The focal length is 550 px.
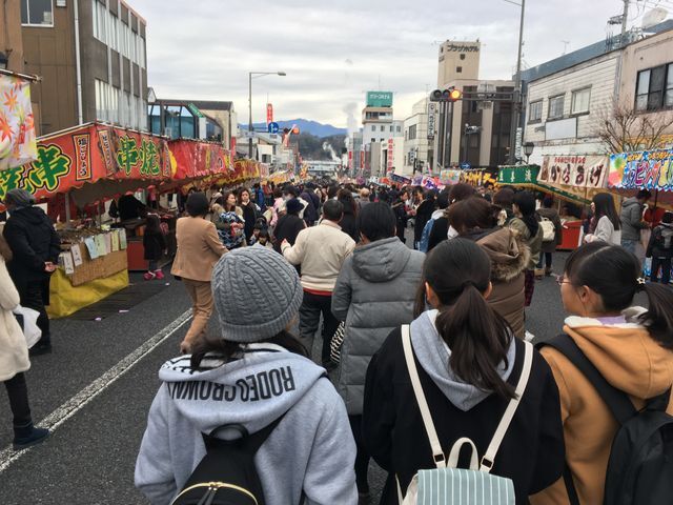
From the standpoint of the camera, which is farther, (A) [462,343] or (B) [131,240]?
(B) [131,240]

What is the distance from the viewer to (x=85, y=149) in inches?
305

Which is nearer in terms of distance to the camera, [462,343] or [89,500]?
[462,343]

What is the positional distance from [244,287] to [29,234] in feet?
16.9

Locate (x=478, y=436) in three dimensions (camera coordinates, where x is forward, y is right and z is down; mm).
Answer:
(1679, 436, 561)

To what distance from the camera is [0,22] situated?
10.9 meters

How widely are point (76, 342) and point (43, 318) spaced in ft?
2.10

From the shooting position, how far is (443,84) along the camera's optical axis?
66500 mm

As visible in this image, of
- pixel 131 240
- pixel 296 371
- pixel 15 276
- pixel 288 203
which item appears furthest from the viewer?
pixel 131 240

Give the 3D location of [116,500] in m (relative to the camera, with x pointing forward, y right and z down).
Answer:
(3.40, -1.37, 1.53)

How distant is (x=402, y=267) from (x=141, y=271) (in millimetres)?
9475

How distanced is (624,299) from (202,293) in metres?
4.97

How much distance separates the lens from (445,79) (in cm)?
6744

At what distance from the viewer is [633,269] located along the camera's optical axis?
196 cm

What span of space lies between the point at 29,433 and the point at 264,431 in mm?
3379

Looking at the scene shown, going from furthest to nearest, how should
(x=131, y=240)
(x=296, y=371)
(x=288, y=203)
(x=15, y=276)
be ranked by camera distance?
(x=131, y=240)
(x=288, y=203)
(x=15, y=276)
(x=296, y=371)

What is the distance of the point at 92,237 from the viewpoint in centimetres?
879

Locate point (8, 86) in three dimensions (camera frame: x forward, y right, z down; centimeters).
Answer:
(520, -310, -157)

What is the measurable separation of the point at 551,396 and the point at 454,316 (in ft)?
1.38

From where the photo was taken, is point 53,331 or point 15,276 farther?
point 53,331

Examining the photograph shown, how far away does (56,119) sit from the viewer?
2377 centimetres

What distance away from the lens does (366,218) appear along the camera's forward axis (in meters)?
3.61

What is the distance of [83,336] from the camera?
22.7ft
